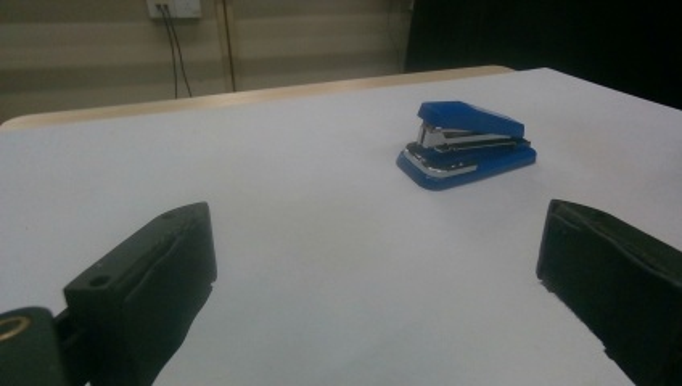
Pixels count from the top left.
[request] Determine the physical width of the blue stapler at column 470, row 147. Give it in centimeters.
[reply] 6.6 centimeters
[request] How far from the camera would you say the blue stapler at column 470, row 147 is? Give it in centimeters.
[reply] 30.1 centimeters
